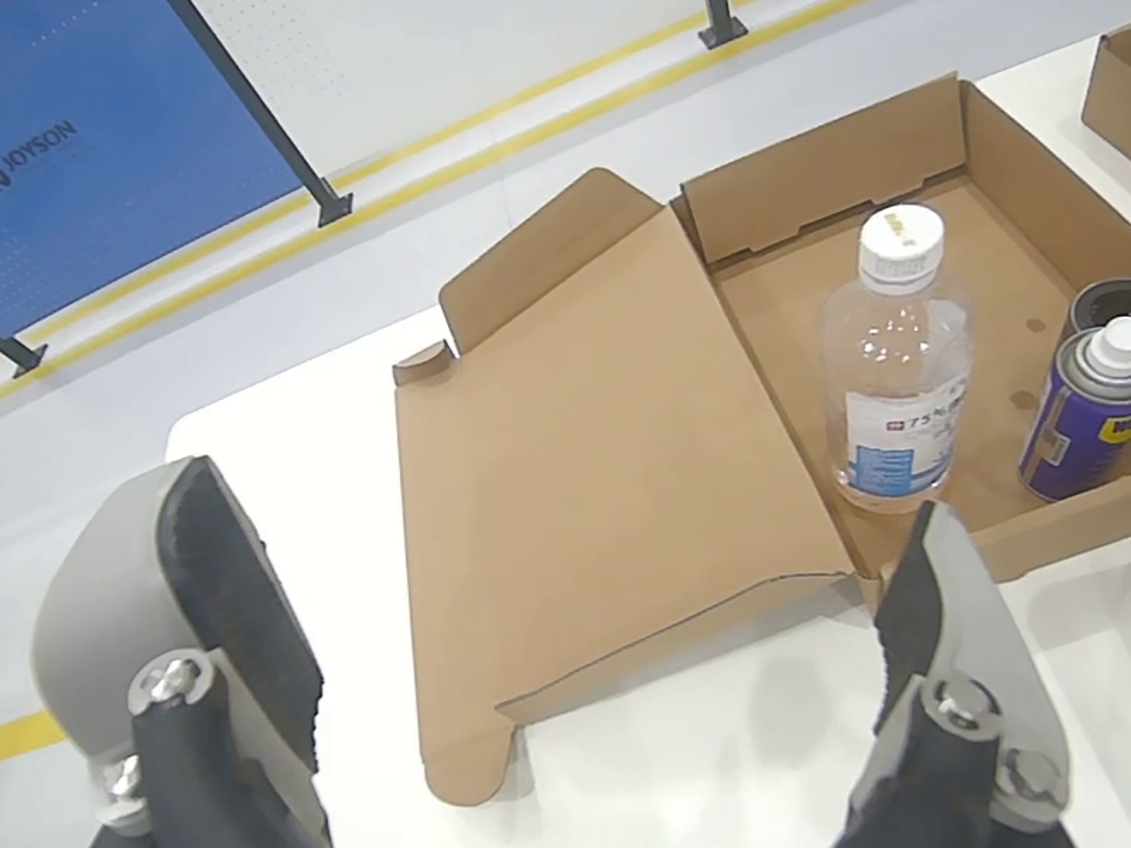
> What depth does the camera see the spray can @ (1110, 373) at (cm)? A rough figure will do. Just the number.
28
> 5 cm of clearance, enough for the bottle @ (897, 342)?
No.
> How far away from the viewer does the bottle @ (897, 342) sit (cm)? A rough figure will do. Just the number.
28
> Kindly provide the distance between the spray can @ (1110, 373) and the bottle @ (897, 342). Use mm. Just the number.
96
